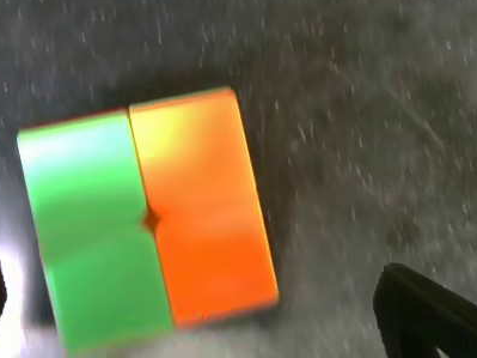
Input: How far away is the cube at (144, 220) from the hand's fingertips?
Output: From the end effector fingertips to the cube at (144, 220) it is 1.9 centimeters.
